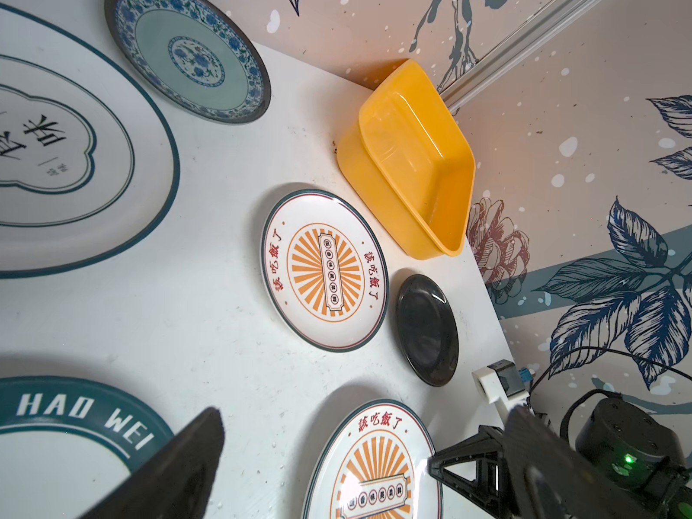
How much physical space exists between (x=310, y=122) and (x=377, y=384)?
0.338m

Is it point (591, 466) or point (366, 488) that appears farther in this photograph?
point (366, 488)

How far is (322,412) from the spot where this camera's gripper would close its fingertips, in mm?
221

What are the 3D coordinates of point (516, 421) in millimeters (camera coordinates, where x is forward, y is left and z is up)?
(84, -50, -44)

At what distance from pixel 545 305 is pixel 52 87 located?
0.792m

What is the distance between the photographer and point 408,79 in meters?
0.563

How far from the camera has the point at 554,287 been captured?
0.597m

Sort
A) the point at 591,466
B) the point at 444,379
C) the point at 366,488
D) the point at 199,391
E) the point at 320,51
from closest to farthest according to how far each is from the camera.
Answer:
the point at 591,466 → the point at 199,391 → the point at 366,488 → the point at 444,379 → the point at 320,51

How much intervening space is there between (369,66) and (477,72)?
272 millimetres

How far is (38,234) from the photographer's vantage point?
0.640 ft

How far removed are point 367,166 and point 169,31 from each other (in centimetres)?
24.2

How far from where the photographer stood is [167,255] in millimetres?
244

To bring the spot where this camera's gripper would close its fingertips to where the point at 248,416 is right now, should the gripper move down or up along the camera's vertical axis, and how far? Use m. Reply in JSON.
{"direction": "down", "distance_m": 0.072}

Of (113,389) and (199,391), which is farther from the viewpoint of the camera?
(199,391)

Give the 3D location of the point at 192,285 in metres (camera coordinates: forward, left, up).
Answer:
(0.250, 0.127, -0.020)

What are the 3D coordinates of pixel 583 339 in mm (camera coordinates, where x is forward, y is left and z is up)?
(577, -491, -154)

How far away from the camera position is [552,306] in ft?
1.992

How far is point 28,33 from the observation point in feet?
0.710

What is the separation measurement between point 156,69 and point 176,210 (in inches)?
5.18

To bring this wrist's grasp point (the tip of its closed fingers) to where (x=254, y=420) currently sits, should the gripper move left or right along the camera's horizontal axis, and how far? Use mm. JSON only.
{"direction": "left", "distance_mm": 80}

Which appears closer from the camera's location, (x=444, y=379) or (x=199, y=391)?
(x=199, y=391)

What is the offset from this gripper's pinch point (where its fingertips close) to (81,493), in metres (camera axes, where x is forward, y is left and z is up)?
(0.085, 0.157, -0.078)

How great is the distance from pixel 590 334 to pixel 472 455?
43.5cm

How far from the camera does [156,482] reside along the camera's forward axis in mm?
71

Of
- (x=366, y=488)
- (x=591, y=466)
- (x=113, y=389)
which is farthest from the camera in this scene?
(x=366, y=488)

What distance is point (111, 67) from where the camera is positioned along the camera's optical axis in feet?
0.793

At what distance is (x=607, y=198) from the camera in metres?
0.510
